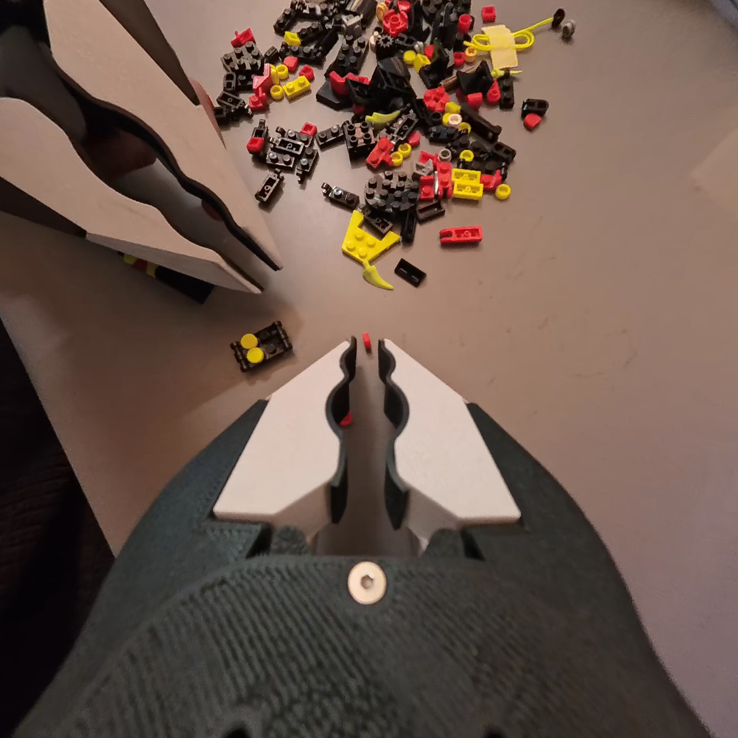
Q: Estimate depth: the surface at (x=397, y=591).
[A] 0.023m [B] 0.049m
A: B
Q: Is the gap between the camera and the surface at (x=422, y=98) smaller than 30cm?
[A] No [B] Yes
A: B
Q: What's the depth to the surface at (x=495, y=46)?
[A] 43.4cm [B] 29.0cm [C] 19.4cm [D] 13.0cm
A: C
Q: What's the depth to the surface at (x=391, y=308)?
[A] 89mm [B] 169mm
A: B
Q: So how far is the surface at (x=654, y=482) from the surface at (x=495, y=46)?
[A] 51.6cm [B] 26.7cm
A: B
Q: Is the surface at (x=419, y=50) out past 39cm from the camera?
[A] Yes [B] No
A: B
